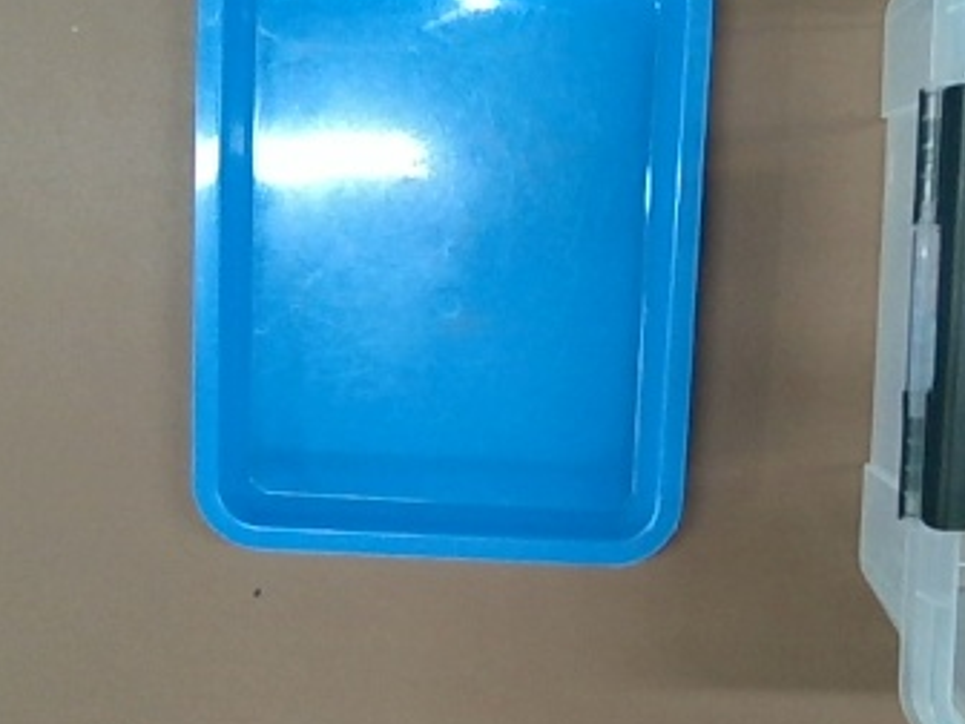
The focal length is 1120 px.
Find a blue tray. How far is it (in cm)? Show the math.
Pixel: (455, 113)
Opposite edges: (196, 227), (695, 250)
Size in the image = √((695 − 196)² + (250 − 227)²) = 500 px
Physical size ≈ 26.3 cm
Depth = focal length × physical size / size in the image = 1120 × 26.3 / 500 = 58.9 cm
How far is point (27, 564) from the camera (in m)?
0.631
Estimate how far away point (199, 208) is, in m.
0.583
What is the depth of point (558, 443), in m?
0.624
